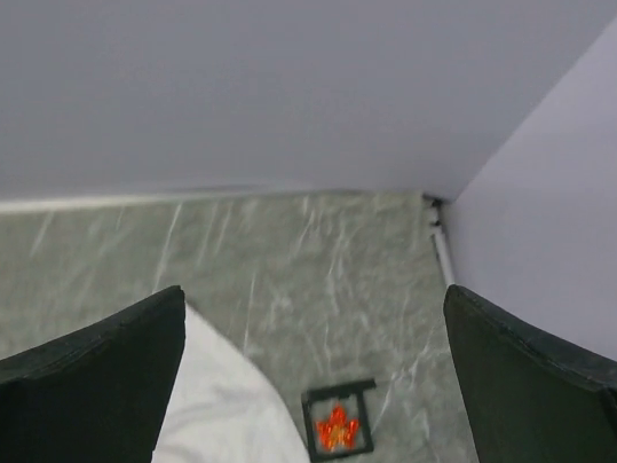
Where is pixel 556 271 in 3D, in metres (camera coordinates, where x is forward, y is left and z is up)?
(0.433, -0.247, -0.039)

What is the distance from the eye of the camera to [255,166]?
0.534 meters

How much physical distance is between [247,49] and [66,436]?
33.5 centimetres

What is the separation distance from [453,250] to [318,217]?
0.208 metres

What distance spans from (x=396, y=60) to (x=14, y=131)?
0.359m

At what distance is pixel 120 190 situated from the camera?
55.7 centimetres

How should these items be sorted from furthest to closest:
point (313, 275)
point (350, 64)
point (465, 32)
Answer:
point (313, 275), point (350, 64), point (465, 32)

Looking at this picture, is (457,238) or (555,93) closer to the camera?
(555,93)

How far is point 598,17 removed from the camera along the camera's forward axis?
346mm

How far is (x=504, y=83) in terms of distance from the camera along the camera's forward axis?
417 mm

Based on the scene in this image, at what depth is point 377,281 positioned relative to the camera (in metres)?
0.567

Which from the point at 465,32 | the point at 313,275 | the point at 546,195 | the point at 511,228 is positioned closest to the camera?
the point at 465,32

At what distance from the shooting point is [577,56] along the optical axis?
385 mm

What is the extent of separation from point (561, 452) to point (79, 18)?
37.5 cm

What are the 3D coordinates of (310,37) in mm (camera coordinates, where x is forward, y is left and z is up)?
(357, -2, 153)

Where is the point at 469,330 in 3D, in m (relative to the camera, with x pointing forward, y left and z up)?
(0.123, -0.045, -0.028)

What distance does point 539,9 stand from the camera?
34.0 cm

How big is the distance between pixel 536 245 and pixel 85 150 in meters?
0.480

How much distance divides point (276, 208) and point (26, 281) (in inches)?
11.82

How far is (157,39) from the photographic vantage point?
0.348 metres

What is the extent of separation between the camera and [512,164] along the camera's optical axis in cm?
49.5

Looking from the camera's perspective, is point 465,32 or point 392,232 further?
point 392,232

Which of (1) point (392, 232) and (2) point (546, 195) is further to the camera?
(1) point (392, 232)
